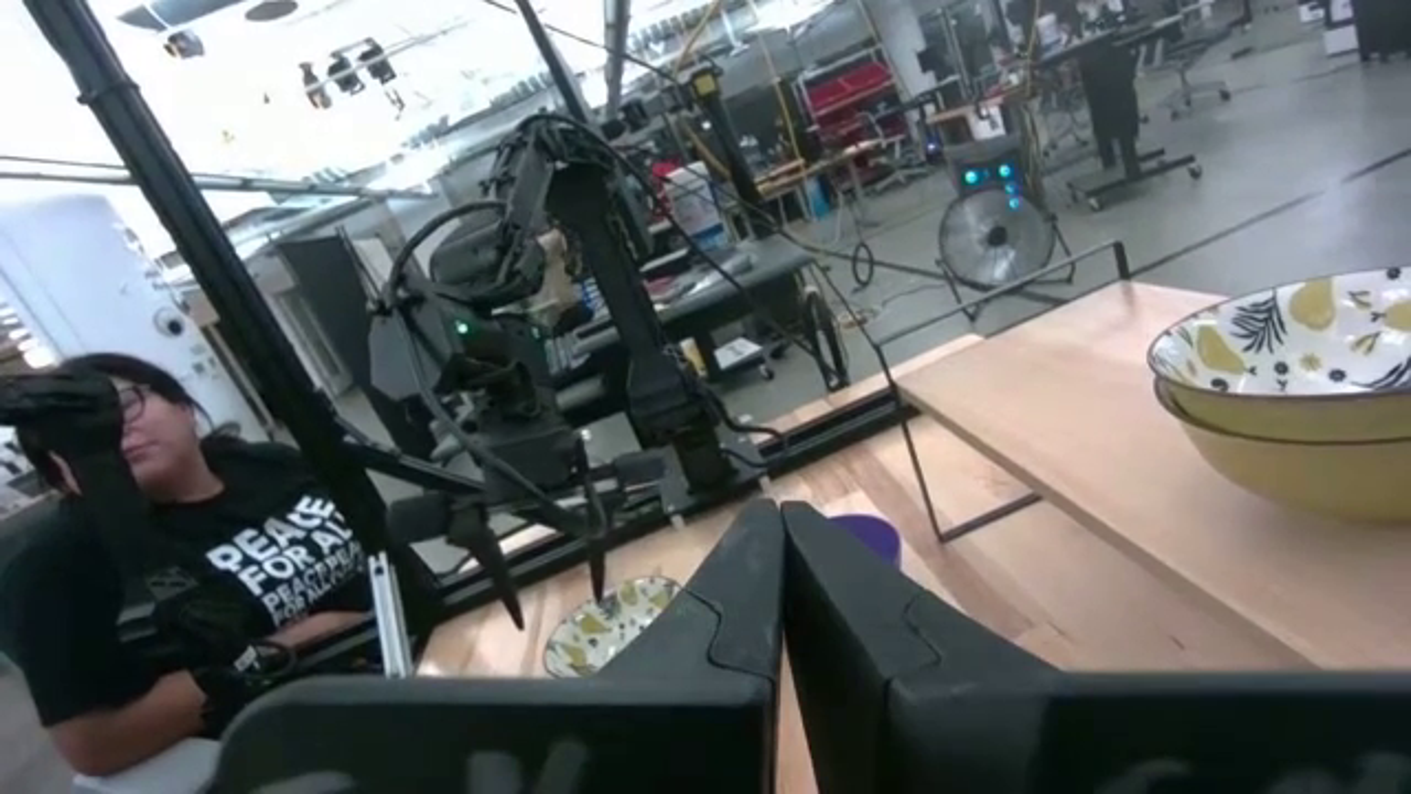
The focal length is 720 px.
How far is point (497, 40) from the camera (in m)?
3.850
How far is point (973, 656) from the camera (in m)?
0.061
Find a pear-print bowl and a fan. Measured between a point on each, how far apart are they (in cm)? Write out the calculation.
Pear-print bowl: at (605, 625), depth ≈ 60.7 cm
Fan: at (997, 228), depth ≈ 315.4 cm
Difference in the image plane ≈ 166.7 cm
Depth difference = 315.4 - 60.7 = 254.7 cm
Total distance = √(difference in the image plane² + depth difference²) = √(166.7² + 254.7²) = 304.4 cm
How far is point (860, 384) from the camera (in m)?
0.938
